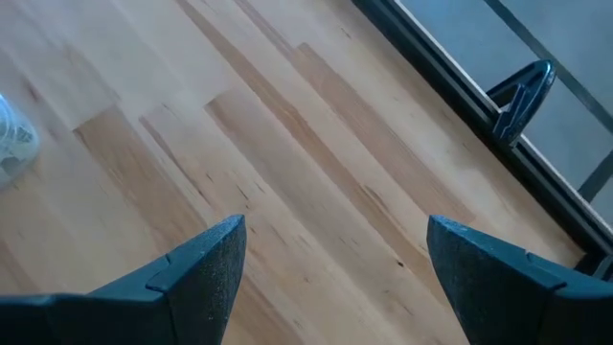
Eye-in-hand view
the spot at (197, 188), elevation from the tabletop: 0 cm
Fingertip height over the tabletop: 15 cm
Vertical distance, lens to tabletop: 26 cm
